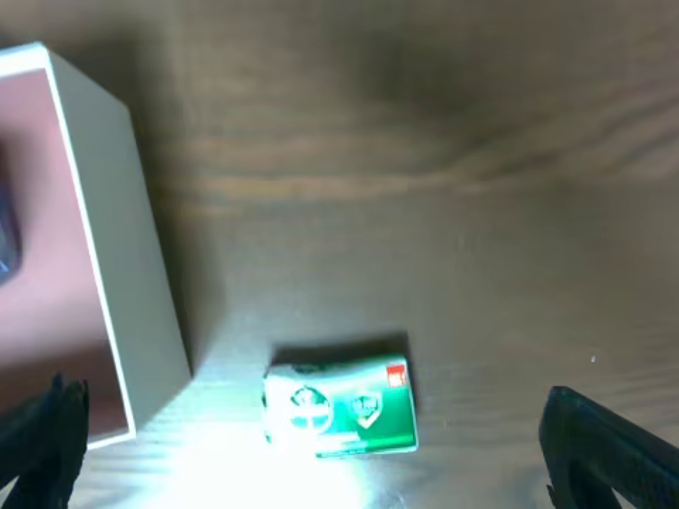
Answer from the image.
Input: How far is it from the spot at pixel (552, 142) over to the spot at pixel (569, 267), in cm?
Output: About 8.2 cm
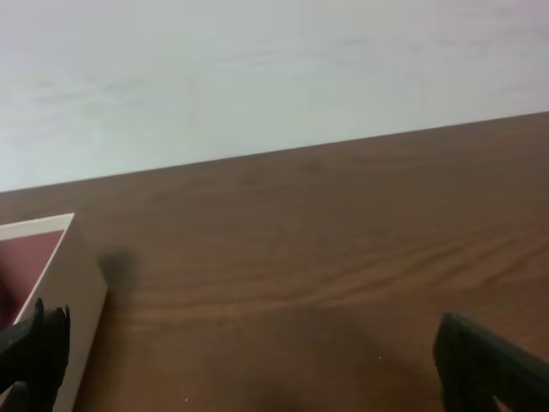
Input: How far is it from the spot at pixel (103, 316) over to the spot at pixel (48, 206), in cm?
Output: About 29.4 cm
